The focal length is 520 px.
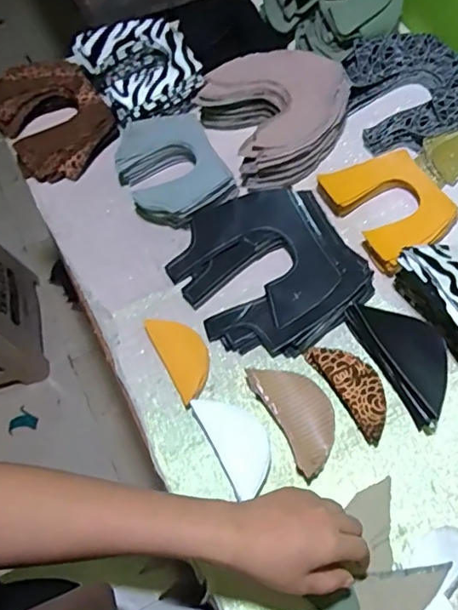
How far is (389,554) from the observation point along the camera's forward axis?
1.510 feet

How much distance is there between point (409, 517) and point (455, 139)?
1.573 ft

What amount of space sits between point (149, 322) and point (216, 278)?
9.1 centimetres

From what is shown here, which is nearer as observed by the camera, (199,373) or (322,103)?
(199,373)

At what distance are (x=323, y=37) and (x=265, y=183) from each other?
24.5cm

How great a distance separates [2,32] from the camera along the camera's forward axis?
2028 millimetres

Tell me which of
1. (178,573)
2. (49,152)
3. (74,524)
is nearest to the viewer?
(74,524)

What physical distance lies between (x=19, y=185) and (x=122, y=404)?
2.599ft

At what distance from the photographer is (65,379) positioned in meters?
1.412

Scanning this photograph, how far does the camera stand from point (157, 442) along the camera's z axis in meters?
0.552

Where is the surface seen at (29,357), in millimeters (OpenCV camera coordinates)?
(-445, 128, 1315)

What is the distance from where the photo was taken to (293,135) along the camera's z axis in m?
0.675

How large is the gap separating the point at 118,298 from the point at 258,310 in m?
0.166

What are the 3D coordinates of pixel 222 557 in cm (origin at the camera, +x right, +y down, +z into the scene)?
(-0.2, 18.4, 37.6)

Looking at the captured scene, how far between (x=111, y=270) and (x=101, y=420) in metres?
0.819

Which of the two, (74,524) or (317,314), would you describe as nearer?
(74,524)

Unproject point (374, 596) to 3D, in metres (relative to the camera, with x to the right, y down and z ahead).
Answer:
(0.132, 0.265, 0.444)

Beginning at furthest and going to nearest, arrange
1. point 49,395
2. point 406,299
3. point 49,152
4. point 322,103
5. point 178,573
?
point 49,395
point 49,152
point 322,103
point 406,299
point 178,573

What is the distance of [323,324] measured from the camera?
1.847 feet

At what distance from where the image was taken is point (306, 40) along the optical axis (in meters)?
0.764

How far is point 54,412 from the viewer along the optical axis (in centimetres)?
139.0

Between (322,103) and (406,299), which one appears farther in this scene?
(322,103)

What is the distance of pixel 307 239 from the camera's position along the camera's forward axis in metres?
0.613
